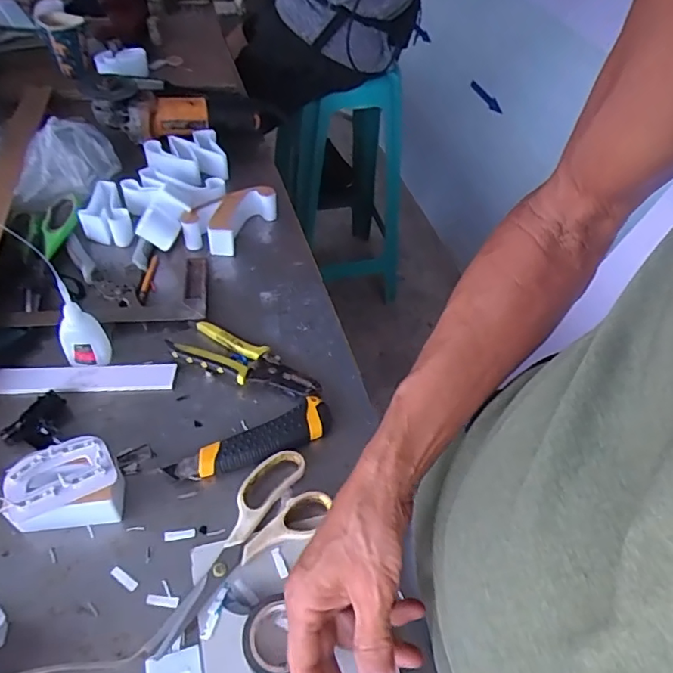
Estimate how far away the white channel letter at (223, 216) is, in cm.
73.0
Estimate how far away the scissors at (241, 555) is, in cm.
44.5
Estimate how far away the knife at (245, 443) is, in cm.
51.2
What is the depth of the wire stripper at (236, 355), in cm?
57.9
